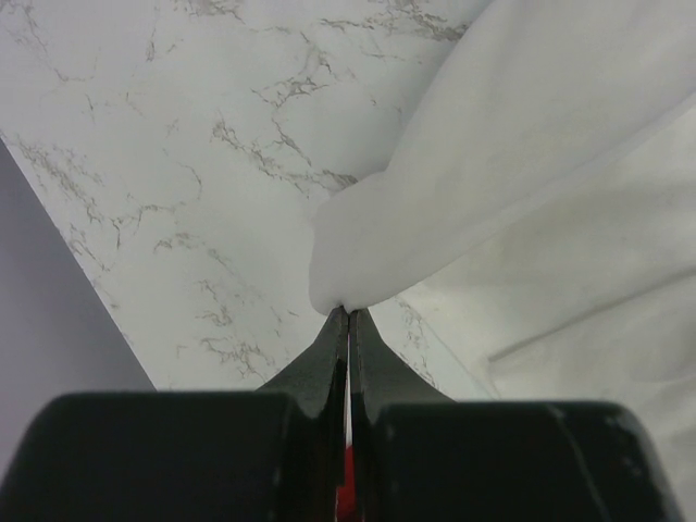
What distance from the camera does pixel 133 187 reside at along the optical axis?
0.32m

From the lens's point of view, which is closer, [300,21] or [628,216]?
[628,216]

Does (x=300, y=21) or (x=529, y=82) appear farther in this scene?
(x=300, y=21)

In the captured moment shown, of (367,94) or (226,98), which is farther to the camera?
(226,98)

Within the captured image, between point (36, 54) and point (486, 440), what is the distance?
1.385 feet

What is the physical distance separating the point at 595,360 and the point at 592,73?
144 mm

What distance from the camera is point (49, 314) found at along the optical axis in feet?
1.23

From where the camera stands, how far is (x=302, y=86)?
250 mm

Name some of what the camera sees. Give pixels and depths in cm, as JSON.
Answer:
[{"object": "cloth", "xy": [457, 185], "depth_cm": 21.4}]

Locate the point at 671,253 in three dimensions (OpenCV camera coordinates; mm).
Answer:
(151, -4, 201)

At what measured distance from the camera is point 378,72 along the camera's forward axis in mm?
231

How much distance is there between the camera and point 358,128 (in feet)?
0.80

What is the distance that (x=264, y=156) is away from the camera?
0.27 m

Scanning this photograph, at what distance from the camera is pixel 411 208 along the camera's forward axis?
22.4cm

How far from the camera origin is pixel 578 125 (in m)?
0.19

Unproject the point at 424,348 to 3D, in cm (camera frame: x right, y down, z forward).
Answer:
(4.3, 5.3, 26.2)

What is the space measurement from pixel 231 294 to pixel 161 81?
0.502 feet

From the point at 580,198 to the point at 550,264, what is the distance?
36 mm
